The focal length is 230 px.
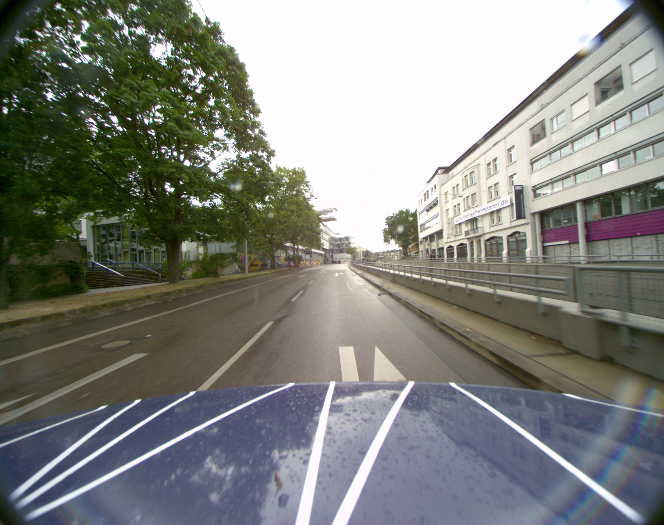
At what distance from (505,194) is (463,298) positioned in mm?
32389

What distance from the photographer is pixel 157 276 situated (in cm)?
2475

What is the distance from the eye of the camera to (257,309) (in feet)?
27.9

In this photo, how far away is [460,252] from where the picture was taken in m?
42.4

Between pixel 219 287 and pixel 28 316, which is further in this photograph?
pixel 219 287

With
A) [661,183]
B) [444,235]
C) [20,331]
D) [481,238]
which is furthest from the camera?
[444,235]

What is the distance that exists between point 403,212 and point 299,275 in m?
62.7

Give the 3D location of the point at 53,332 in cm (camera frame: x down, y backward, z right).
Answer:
(180, -624, -749)

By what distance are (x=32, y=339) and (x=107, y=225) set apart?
135 feet

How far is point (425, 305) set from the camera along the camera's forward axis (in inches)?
277

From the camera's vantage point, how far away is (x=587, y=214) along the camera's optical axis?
21.7 metres

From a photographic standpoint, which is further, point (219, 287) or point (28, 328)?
point (219, 287)

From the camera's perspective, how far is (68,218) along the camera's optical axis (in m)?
7.93

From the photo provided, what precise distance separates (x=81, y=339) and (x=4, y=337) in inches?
69.9

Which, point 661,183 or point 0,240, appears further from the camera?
point 661,183

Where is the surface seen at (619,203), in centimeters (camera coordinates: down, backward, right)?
(-606, -2295, 2813)

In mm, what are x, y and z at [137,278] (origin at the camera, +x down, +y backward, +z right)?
(1254, -22949, -19252)

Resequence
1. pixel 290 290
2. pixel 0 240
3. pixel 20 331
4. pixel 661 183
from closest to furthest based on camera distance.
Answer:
pixel 20 331 < pixel 0 240 < pixel 290 290 < pixel 661 183

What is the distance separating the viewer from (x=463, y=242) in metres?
40.3

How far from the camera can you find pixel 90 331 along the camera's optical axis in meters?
6.33

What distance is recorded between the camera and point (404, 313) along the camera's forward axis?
6.97 metres

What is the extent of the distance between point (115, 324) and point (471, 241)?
43.0 metres

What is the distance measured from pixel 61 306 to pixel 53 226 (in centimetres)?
306
